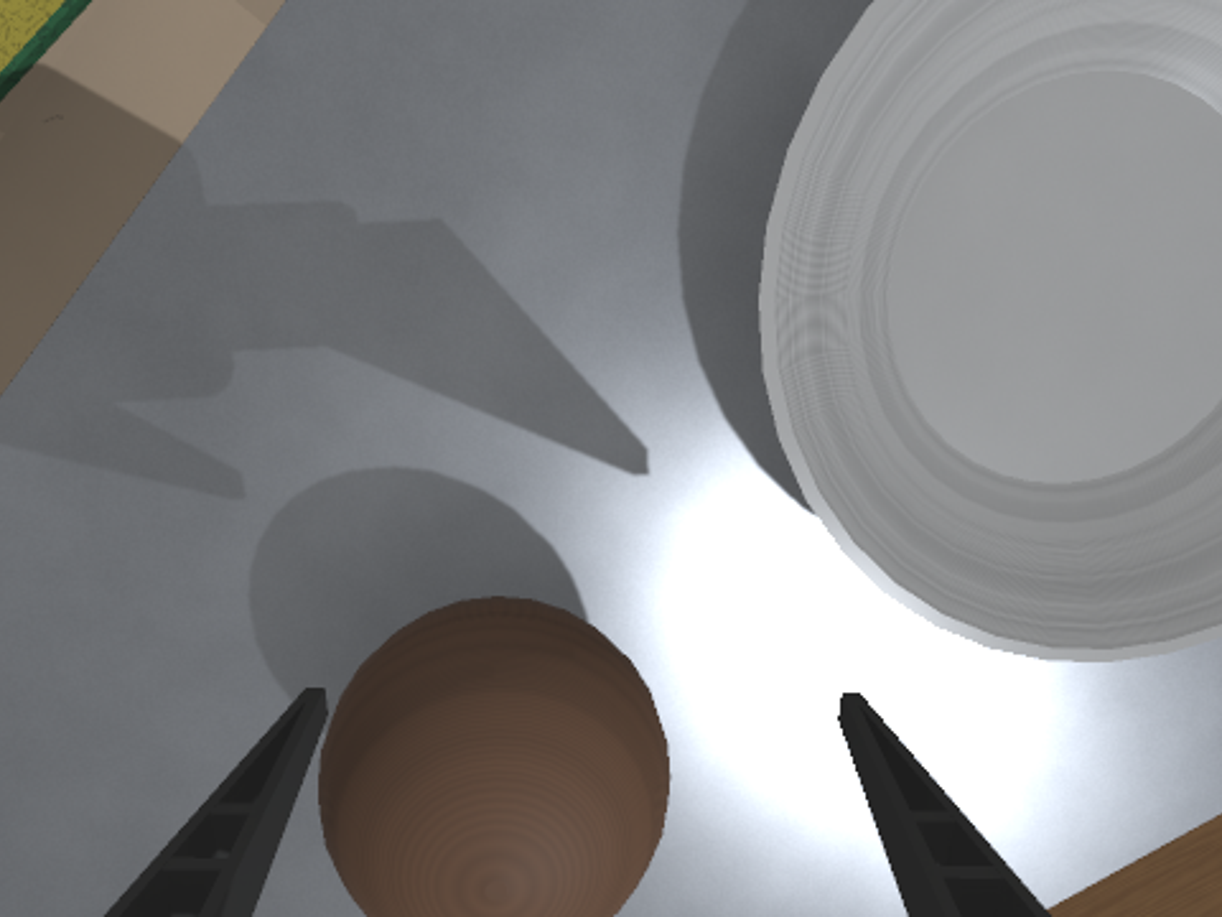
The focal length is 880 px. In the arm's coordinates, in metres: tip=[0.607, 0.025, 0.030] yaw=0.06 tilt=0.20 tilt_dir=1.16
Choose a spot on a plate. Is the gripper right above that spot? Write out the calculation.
Plate: at (1093, 312)
Going straight down, the gripper lands at: (580, 688)
Gap right in the picture ≈ 0.115 m
Gap up in the picture ≈ 0.062 m
Picture right, in the arm's axes = (cos(yaw), sin(yaw)) = (cos(0.06), sin(0.06)) = (0.998, 0.060)
Picture up, in the arm's axes = (-sin(yaw), cos(yaw)) = (-0.060, 0.998)
Move = gap right · picture right + gap up · picture up = 0.115 · (0.998, 0.060) + 0.062 · (-0.060, 0.998) = (0.111, 0.069) m
Target = tip + move = (0.607, 0.025) + (0.111, 0.069) = (0.718, 0.094) m
Length of the move = √(0.111² + 0.069²) = 0.131 m
Lined up (within 0.02 m)? 0.131 ≥ 0.02, so no
